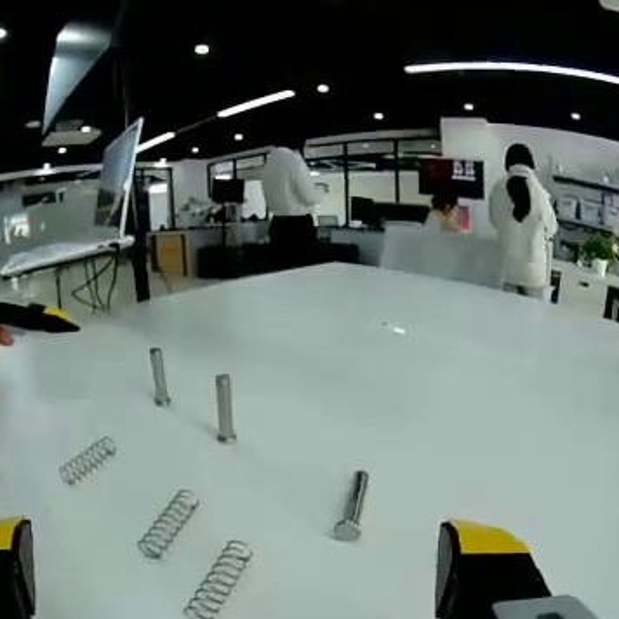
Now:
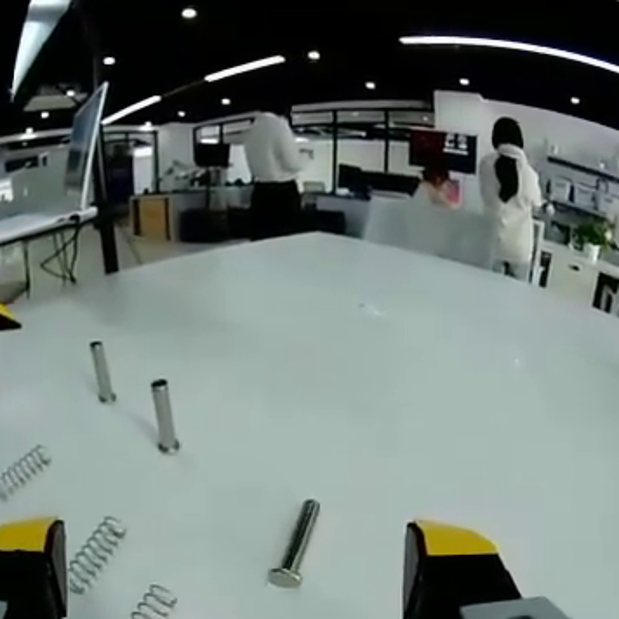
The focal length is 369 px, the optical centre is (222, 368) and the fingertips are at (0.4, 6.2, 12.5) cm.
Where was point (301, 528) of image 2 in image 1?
[354, 493]
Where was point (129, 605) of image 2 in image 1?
[208, 562]
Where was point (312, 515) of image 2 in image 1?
[363, 483]
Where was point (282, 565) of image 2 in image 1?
[344, 521]
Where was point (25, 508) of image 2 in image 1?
[91, 492]
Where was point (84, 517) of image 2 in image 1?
[155, 494]
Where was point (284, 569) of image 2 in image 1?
[347, 522]
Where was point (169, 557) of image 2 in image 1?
[240, 521]
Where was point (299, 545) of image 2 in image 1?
[355, 505]
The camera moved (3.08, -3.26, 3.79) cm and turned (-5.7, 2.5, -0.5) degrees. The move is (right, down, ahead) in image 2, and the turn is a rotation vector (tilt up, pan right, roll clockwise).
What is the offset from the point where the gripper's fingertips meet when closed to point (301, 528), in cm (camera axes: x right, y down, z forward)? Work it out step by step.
Match in image 1: (354, 493)
Lens distortion: noticeable, but triangulation still works here
With the camera's turn undone = (354, 493) rotated by (5.7, -2.5, 0.5) degrees = (332, 453)
Disparity in y = 453 - 528 = -75 px
Pixels from centre = 453 - 368 = 85 px
Depth = (focal length * move down - pixels from centre * move ahead) / disparity = (369 * (-3.26) - 85 * 3.79) / (-75) = (-1202.94 - 322.15) / (-75) = -1525.09 / (-75) = 20.3 cm
Right of the camera ≈ 4.7 cm
Down from the camera ≈ 9.6 cm
Offset = (right, down, depth) - fingertips = (4.7, 9.6, 20.3) - (0.4, 6.2, 12.5) = (4.3, 3.4, 7.8) cm
Between the fingers? no
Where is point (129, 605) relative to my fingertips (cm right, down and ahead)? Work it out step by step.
Match in image 1: (208, 562)
Lens distortion: too large to triangulate
Estimated depth ≈ 15.9 cm
Right of the camera ≈ -4.9 cm
Down from the camera ≈ 12.4 cm
Offset = (right, down, depth) - fingertips = (-4.9, 12.4, 15.9) - (0.4, 6.2, 12.5) = (-5.3, 6.2, 3.4) cm
Between the fingers? no
